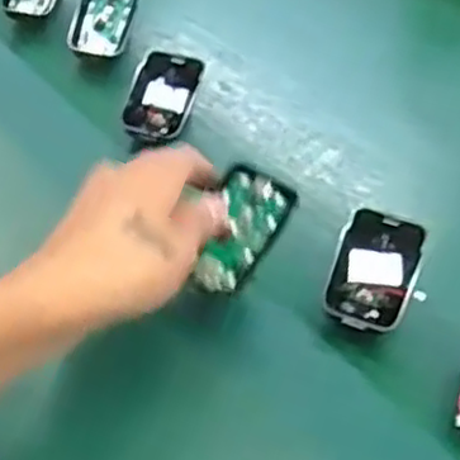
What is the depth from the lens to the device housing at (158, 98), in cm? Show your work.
Edges: (175, 53), (146, 145)
Physical size across the view ≈ 6.6 cm
Size in pixels = √((175 - 146)² + (145 - 53)²) = 96 px
Focal length ≈ 820 px
Distance from the camera = focal length · physical size / size in pixels = 820 · 6.6 / 96 = 56.4 cm
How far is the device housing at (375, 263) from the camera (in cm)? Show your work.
Edges: (389, 214), (359, 330)
Physical size across the view ≈ 6.6 cm
Size in pixels = √((389 - 359)² + (330 - 214)²) = 120 px
Distance from the camera = focal length · physical size / size in pixels = 820 · 6.6 / 120 = 45.1 cm
